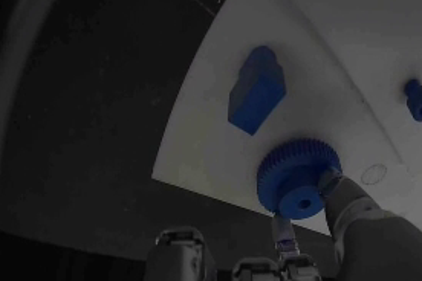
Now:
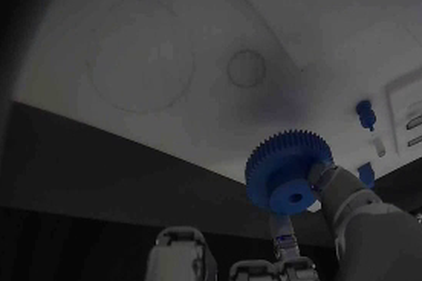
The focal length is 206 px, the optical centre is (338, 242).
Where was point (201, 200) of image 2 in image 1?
[310, 254]
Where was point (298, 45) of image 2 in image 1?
[412, 162]
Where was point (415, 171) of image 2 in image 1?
out of view
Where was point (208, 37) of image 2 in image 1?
[353, 157]
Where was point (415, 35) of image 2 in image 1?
out of view
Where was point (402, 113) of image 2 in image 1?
out of view
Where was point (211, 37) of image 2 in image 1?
[355, 157]
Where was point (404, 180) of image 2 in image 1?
out of view
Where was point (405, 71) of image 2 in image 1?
out of view
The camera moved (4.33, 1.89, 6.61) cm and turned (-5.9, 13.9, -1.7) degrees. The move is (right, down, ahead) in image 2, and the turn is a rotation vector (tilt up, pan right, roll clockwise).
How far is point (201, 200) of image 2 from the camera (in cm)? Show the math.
In image 1: (310, 254)
Lens distortion: too large to triangulate
Estimated depth ≈ 18.8 cm
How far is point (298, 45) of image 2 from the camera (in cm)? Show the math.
In image 1: (412, 162)
Lens distortion: too large to triangulate
Estimated depth ≈ 8.9 cm
